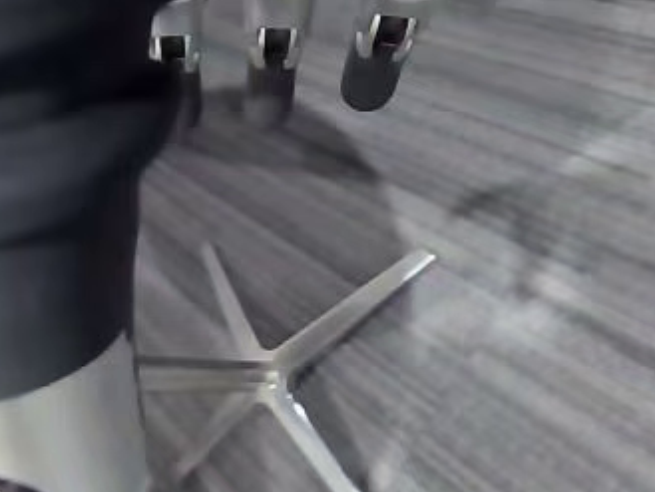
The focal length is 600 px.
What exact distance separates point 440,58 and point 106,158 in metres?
0.745

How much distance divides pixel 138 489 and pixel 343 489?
65.4 cm

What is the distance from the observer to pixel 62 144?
0.042 metres

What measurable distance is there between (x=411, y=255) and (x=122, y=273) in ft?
2.178

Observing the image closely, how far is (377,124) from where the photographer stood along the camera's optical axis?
76.4 cm

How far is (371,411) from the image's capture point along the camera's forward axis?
0.694 metres

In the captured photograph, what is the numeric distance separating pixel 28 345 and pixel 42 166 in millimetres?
18

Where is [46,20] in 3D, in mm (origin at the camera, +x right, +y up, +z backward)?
(-18, 15, -36)

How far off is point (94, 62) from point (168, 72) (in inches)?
0.54

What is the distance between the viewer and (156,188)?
36.73 inches

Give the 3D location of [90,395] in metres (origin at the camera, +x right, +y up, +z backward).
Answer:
(-0.023, -0.014, -0.055)

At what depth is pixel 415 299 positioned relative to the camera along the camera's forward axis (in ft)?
2.294

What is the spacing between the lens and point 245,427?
768mm

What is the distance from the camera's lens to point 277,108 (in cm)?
21.8

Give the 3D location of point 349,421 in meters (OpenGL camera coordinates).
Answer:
(0.021, -0.197, -0.703)

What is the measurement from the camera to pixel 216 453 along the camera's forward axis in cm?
78.4

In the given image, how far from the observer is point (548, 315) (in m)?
0.639
